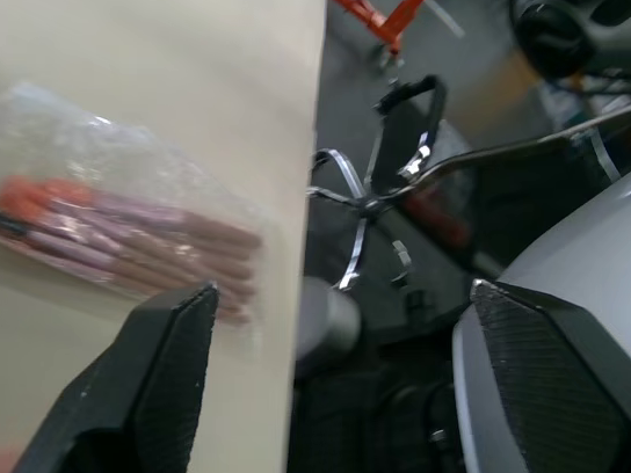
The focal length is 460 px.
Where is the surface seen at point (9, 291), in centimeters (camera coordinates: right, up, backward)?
(-10.6, -1.9, -15.5)

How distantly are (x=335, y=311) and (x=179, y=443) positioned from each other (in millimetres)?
299

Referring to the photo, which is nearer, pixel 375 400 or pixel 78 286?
pixel 78 286

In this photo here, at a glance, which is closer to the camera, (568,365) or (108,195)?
(568,365)

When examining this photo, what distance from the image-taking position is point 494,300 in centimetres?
9.5

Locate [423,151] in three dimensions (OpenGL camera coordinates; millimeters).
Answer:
(221, 174, -944)

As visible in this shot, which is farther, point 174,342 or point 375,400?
point 375,400

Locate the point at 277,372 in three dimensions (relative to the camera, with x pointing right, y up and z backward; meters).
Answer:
(-0.017, -0.063, -0.209)

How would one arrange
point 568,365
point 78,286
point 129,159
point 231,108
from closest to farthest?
point 568,365 → point 78,286 → point 129,159 → point 231,108

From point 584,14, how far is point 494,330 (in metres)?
0.287

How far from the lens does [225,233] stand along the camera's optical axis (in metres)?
0.227

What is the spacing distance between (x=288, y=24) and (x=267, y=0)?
0.027 meters

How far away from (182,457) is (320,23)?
42.3 centimetres

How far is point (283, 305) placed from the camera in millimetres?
231

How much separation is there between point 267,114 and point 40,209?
17.0cm

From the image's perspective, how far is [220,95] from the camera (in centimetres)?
28.3

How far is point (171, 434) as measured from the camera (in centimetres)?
6.8

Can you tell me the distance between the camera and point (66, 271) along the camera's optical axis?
0.559 ft

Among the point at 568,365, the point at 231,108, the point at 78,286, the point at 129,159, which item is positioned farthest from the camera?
the point at 231,108

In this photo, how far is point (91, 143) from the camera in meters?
0.204

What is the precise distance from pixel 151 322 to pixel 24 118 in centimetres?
16.4

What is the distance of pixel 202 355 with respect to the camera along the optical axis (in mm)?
88

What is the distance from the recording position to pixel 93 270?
17.5 cm
